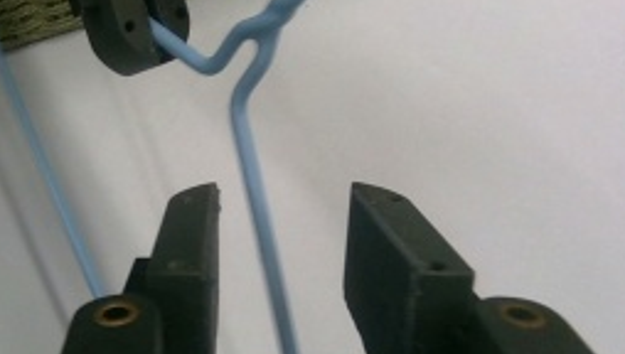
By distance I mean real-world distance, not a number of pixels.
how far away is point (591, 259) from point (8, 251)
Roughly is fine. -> 306 mm
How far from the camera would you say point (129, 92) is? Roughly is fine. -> 327 mm
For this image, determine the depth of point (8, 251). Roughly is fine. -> 259 mm
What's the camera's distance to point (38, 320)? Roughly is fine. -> 241 mm
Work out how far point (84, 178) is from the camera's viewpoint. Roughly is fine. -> 289 mm
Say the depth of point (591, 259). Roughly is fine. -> 300 mm
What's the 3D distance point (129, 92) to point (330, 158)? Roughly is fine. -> 132 mm
